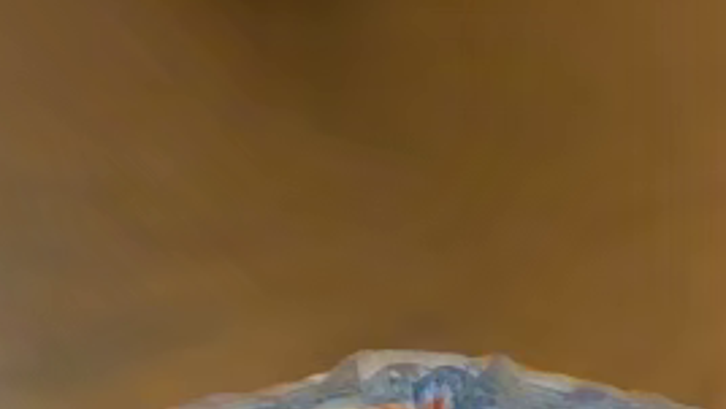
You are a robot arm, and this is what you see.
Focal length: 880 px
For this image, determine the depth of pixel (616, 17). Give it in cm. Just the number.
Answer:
23.7
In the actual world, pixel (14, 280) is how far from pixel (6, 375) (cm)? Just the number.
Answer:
2.1
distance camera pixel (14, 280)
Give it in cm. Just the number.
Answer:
19.1
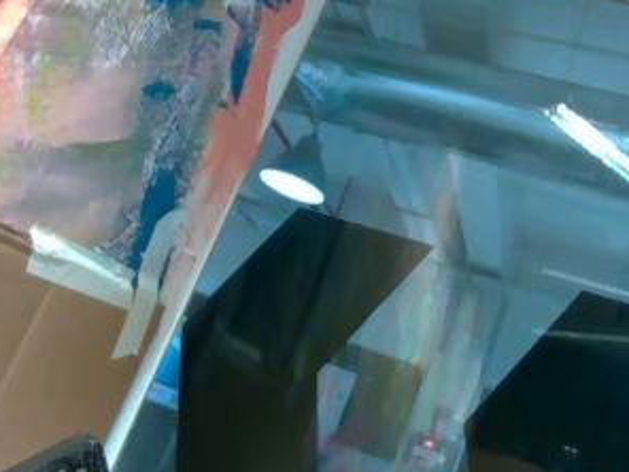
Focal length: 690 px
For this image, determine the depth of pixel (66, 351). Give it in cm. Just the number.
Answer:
80.9
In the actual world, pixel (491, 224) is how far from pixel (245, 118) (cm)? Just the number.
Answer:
38.1
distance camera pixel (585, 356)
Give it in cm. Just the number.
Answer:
84.5
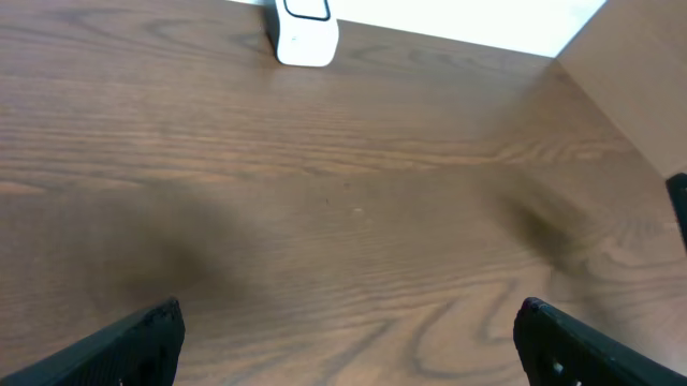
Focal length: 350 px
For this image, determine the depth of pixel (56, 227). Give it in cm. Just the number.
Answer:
28.4
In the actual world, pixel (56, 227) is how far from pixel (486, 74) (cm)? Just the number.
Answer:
75.4
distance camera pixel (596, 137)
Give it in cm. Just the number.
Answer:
75.5
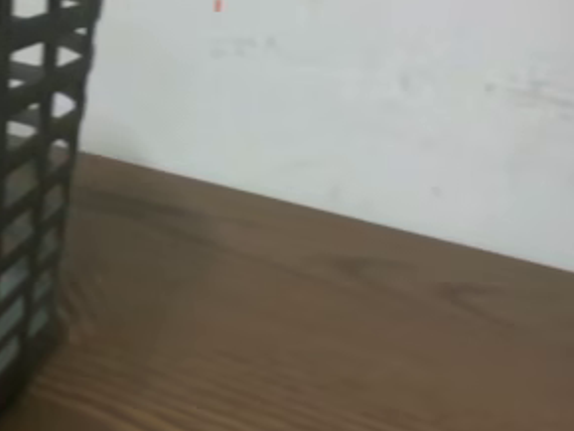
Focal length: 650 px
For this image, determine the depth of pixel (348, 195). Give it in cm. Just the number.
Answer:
62.6
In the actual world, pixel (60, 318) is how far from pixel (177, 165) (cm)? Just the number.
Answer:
27.7
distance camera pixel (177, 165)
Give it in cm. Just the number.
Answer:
64.8
